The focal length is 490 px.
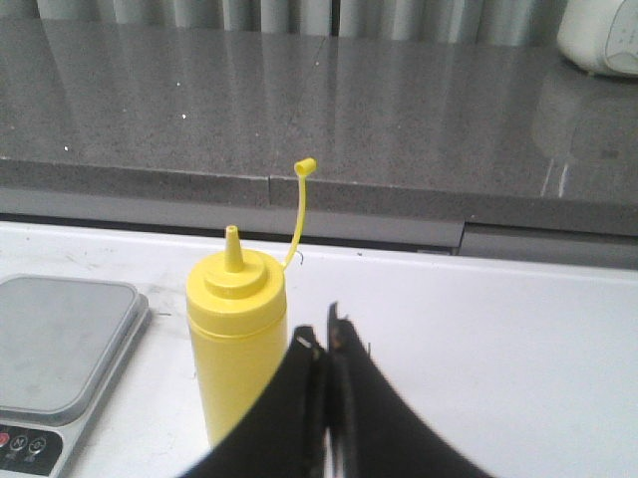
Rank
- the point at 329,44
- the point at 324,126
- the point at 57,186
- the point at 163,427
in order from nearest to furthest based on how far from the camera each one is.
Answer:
the point at 163,427 → the point at 57,186 → the point at 324,126 → the point at 329,44

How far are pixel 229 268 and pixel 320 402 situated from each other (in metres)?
0.208

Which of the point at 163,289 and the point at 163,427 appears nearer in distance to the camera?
the point at 163,427

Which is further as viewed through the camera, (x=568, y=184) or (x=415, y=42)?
(x=415, y=42)

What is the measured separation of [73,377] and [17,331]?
77 millimetres

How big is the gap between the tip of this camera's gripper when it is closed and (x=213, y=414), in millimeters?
250

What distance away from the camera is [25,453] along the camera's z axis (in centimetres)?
35.0

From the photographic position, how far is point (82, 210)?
0.601 m

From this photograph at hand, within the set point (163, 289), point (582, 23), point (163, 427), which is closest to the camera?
point (163, 427)

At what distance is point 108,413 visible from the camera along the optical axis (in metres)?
0.399

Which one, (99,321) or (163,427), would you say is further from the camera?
(99,321)

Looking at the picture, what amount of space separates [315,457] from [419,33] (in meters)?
1.087

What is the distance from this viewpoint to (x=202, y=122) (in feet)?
2.124

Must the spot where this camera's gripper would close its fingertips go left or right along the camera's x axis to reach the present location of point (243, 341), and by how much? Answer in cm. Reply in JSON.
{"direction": "left", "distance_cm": 4.5}

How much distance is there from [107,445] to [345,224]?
0.327 metres

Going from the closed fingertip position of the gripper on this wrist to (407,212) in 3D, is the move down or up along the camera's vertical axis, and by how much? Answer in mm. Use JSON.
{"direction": "up", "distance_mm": 49}

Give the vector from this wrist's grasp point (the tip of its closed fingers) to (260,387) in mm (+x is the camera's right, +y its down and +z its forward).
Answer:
(-39, 71, 201)

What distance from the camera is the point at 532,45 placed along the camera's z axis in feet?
3.342

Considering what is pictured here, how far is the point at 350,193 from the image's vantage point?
0.537 meters

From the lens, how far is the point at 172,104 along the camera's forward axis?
0.700m

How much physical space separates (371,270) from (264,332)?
280mm

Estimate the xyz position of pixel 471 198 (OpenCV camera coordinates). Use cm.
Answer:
(16.5, -3.1, 52.4)

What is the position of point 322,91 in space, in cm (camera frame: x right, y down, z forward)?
(1.0, -21.1, 76.0)

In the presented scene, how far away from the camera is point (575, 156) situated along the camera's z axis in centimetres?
59.6

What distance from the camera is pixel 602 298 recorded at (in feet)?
1.735

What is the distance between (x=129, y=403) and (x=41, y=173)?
304mm

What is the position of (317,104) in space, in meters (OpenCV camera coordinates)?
(0.002, -0.180, 0.715)
